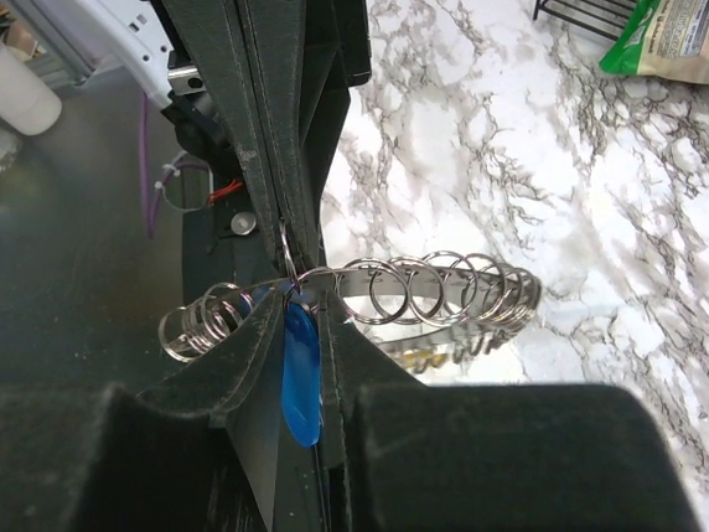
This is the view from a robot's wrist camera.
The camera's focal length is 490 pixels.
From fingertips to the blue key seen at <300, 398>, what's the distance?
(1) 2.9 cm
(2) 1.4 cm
1
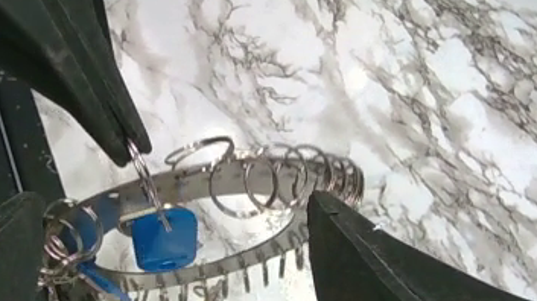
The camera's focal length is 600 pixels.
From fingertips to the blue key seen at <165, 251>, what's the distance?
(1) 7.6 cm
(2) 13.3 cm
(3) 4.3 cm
3
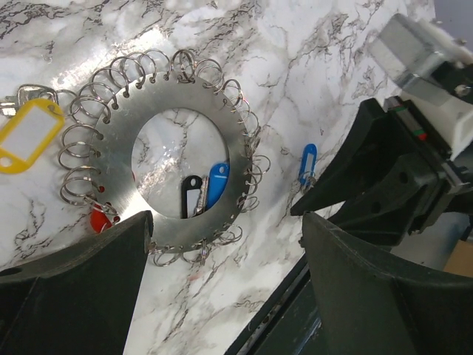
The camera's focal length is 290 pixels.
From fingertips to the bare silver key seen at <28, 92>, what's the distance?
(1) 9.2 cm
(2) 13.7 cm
2
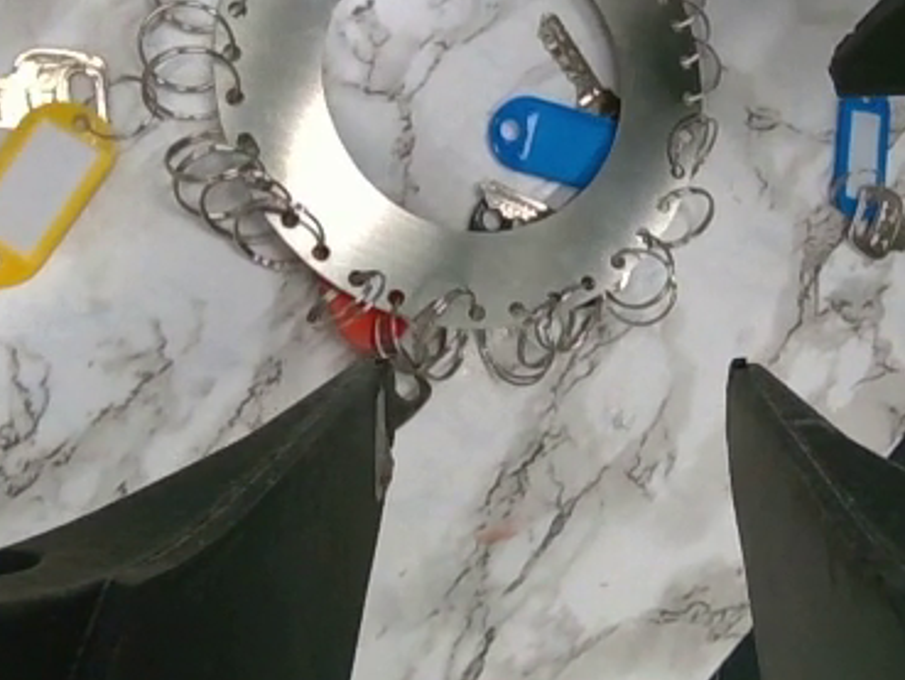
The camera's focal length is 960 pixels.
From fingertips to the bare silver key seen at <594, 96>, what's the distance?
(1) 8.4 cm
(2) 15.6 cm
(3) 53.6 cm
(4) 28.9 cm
2
